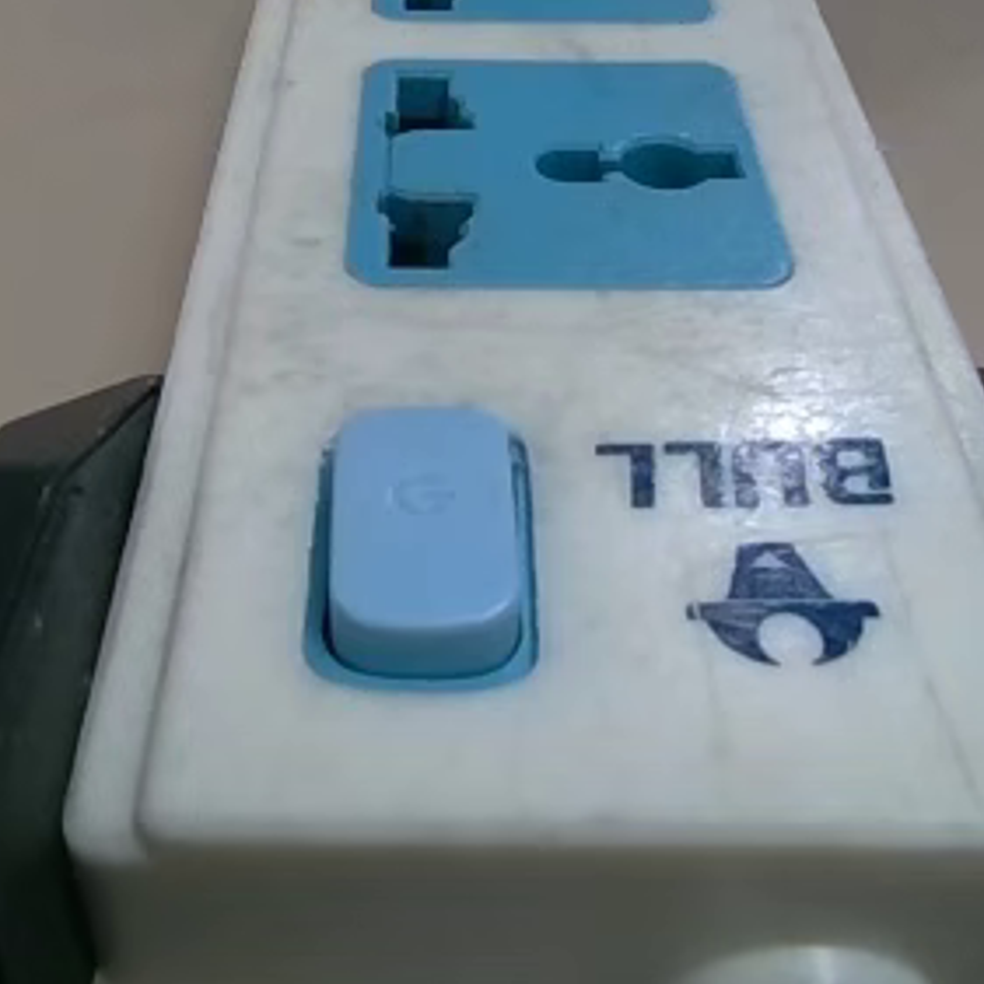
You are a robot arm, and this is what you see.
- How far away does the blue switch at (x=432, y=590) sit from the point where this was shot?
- 7.4 centimetres
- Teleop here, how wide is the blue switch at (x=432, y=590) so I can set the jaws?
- 1.1 centimetres
